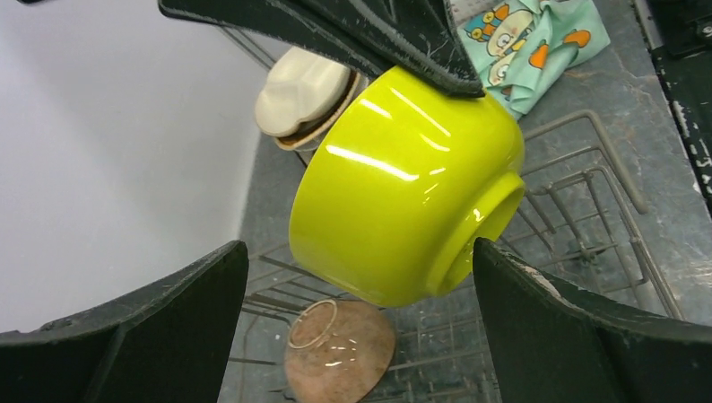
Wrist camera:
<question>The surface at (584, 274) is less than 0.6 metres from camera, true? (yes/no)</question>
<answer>yes</answer>
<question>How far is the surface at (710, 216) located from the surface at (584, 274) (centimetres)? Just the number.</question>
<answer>11.9</answer>
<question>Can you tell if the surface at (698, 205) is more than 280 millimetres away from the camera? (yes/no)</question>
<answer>yes</answer>
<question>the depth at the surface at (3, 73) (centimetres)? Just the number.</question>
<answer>56.1</answer>
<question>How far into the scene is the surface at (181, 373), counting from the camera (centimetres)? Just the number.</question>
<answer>9.4</answer>
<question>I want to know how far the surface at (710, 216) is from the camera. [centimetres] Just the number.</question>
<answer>34.8</answer>
